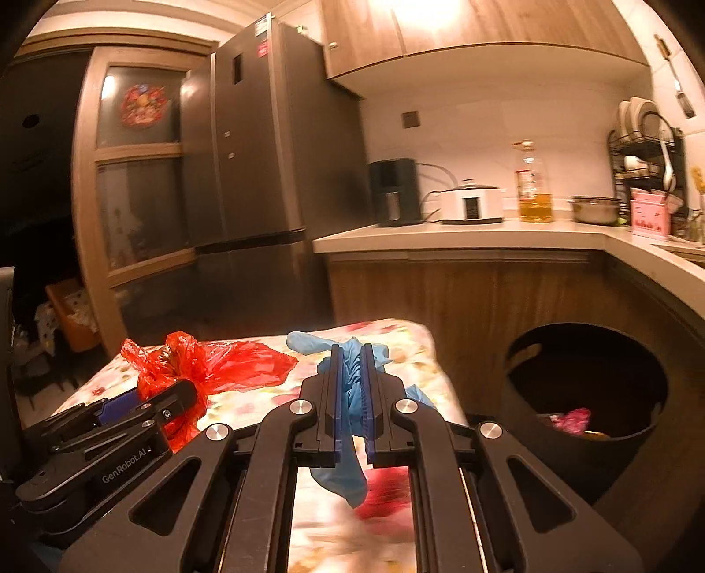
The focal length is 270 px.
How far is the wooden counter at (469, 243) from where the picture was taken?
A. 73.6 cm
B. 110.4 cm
A.
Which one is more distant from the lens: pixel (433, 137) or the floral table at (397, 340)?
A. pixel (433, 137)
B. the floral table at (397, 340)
A.
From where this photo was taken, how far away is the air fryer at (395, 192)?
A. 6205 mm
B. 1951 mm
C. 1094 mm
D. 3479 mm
C.
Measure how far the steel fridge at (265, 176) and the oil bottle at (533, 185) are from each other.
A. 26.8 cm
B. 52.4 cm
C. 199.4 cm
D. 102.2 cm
D.
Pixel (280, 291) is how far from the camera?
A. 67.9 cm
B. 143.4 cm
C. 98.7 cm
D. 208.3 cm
C.
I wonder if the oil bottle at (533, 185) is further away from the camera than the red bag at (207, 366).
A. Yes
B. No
A.
